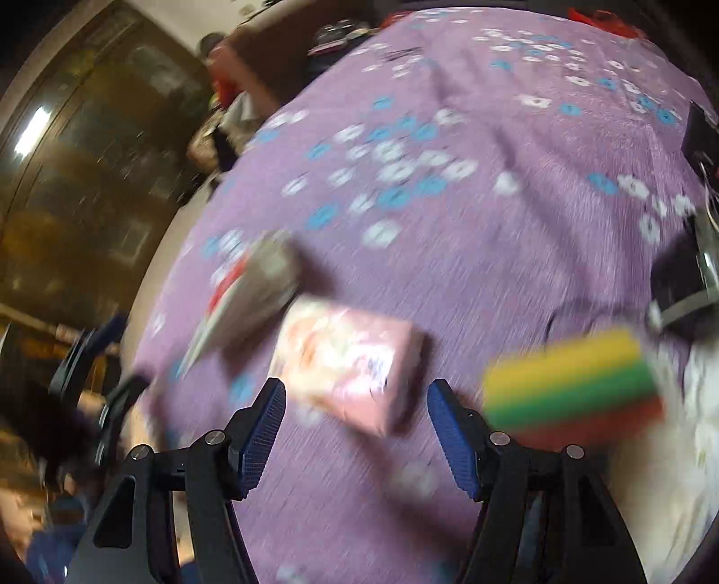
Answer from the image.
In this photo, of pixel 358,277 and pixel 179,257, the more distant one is pixel 179,257.
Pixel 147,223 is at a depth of 2156 millimeters.
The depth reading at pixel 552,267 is 116 millimeters.
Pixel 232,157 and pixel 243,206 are 1800 millimeters apart.
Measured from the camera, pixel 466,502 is 103 millimeters away.
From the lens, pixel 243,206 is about 248 millimeters away.
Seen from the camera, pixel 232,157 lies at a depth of 1572 millimeters.
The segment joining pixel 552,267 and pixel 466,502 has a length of 127 millimeters.
